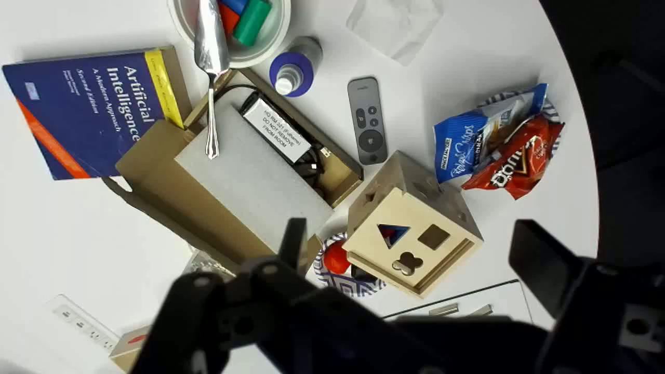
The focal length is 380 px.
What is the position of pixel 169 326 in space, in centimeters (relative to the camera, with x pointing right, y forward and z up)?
(-3.9, 9.0, -3.3)

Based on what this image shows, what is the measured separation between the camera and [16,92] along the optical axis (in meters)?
0.573

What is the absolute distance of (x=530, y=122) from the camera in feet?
1.710

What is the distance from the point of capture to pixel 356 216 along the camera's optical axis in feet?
1.966

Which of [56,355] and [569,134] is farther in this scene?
[56,355]

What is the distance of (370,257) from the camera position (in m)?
0.579

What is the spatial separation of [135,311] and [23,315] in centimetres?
27.9

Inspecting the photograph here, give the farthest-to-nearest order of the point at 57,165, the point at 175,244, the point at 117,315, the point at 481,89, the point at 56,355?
the point at 56,355
the point at 117,315
the point at 175,244
the point at 57,165
the point at 481,89

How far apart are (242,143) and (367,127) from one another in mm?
196

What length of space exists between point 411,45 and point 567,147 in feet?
0.993

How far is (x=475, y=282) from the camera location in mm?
759

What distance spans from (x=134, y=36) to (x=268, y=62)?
20.1 cm

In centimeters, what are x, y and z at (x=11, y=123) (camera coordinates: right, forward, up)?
(-54.8, 64.5, 11.0)

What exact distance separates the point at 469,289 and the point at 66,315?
0.903 m

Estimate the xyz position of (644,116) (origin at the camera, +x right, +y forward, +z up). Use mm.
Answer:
(1052, 1298, 245)

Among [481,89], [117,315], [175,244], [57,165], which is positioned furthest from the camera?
[117,315]

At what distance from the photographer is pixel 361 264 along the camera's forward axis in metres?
0.582

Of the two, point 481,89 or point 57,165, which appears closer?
point 481,89

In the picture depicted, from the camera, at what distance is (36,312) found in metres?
0.884

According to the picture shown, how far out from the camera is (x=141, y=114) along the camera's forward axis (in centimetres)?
57.9

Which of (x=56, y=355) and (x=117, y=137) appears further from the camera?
(x=56, y=355)

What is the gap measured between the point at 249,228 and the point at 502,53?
456mm

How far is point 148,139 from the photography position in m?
0.567
